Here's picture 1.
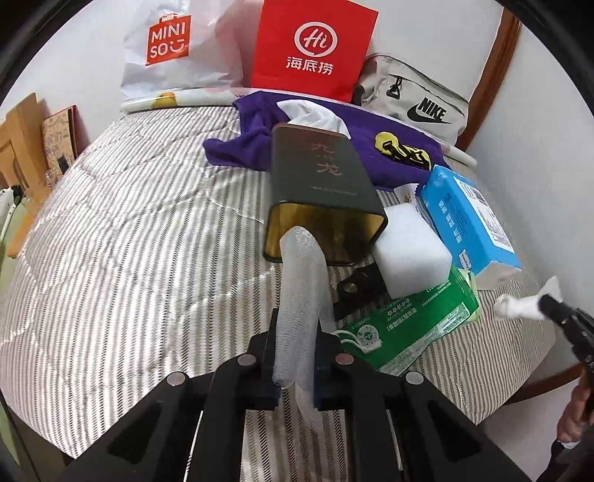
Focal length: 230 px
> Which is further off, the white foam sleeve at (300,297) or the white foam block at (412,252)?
white foam block
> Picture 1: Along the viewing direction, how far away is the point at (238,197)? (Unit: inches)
8.3
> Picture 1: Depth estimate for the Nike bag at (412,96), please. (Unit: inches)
14.8
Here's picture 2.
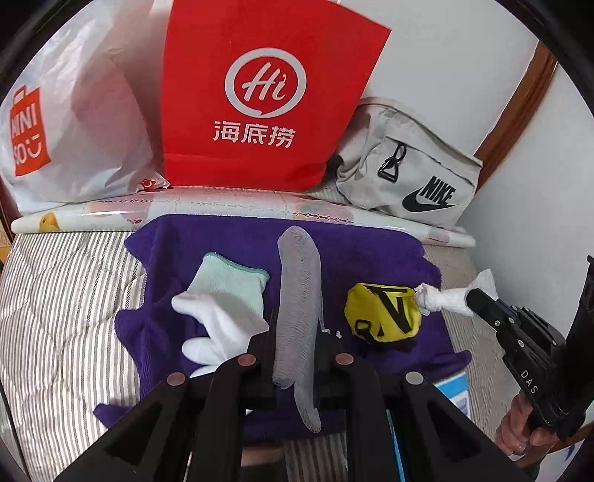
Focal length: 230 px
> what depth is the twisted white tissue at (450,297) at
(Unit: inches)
6.9
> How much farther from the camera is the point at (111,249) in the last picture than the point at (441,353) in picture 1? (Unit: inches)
1.8
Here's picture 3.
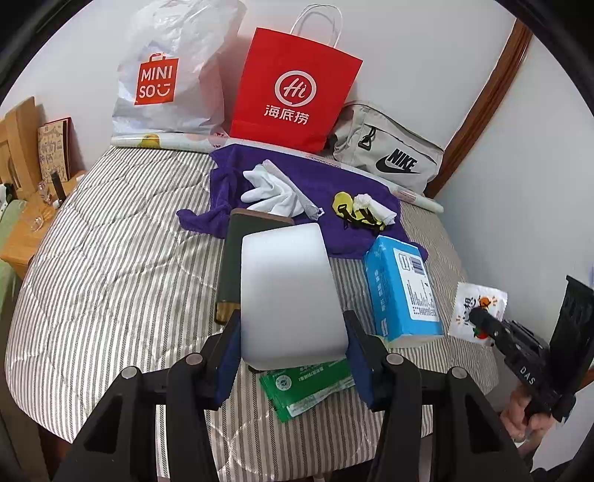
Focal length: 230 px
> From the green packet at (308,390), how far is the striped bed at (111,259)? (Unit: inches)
11.1
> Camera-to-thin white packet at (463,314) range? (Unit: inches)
7.5
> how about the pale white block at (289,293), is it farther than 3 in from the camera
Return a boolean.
True
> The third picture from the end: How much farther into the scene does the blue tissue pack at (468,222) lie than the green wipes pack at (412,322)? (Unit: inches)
1.5
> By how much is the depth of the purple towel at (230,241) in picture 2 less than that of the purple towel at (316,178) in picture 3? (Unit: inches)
8.4
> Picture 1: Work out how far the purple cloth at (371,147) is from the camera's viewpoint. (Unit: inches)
12.8
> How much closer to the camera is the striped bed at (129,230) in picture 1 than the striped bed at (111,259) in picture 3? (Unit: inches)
2.3
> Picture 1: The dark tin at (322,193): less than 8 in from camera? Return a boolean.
True
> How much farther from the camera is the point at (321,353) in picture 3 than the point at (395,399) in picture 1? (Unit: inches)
1.4
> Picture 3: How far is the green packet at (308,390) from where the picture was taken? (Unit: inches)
8.3
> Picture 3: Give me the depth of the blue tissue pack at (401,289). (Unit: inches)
10.7
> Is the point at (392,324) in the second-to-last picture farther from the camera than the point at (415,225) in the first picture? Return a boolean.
True
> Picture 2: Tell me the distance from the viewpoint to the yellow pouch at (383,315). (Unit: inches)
9.3
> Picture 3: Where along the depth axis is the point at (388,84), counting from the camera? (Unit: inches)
17.9
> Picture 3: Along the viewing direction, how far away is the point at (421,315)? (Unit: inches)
10.1
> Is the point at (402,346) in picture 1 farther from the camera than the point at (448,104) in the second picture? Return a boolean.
False
